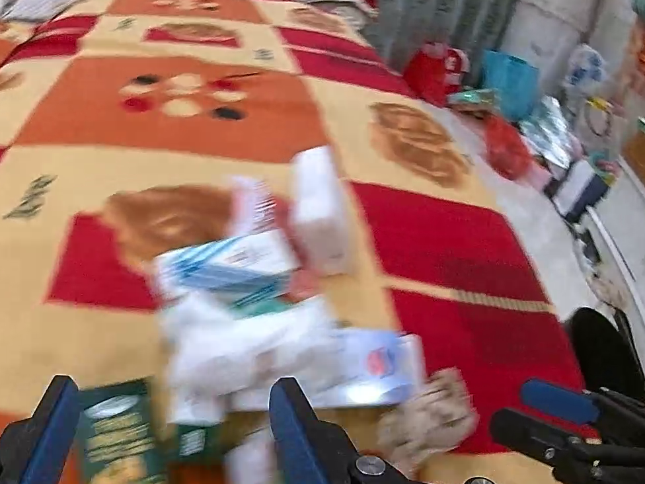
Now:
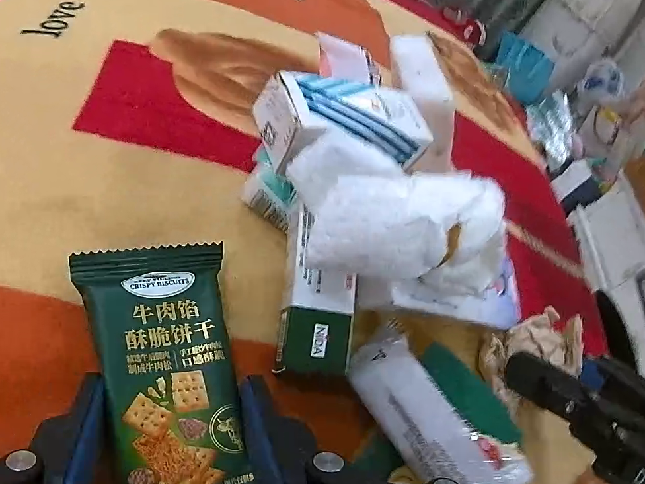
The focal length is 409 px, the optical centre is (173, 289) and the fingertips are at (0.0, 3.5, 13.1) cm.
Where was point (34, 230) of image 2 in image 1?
[26, 373]
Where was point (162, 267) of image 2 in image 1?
[109, 397]
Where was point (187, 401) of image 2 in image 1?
[128, 475]
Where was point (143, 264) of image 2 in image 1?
[96, 397]
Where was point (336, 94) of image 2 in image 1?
[205, 258]
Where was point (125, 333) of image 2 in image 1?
[87, 439]
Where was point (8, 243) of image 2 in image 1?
[11, 383]
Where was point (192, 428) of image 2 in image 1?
out of view
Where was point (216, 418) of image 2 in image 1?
[148, 483]
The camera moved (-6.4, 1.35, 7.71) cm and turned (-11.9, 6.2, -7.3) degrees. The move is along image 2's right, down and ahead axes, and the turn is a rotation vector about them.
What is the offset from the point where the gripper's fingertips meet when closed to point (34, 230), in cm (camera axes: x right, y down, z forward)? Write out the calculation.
Match in image 1: (26, 373)
Lens distortion: too large to triangulate
Depth by eye ≈ 14.7 cm
Right of the camera ≈ -5.3 cm
Down from the camera ≈ -2.2 cm
From the fingertips = (right, down, depth) - fingertips = (-5.3, -2.2, 14.7) - (0.0, 3.5, 13.1) = (-5.3, -5.7, 1.6) cm
Between the fingers? no
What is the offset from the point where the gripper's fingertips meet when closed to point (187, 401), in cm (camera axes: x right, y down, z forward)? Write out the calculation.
Match in image 1: (128, 475)
Lens distortion: too large to triangulate
Depth by eye ≈ 11.5 cm
Right of the camera = (x - centre x) · depth / focal length = (187 - 173) · 11.5 / 409 = 0.4 cm
Down from the camera = (y - centre y) · depth / focal length = (401 - 289) · 11.5 / 409 = 3.1 cm
From the fingertips = (right, down, depth) - fingertips = (0.4, 3.1, 11.5) - (0.0, 3.5, 13.1) = (0.4, -0.4, -1.6) cm
Between the fingers? yes
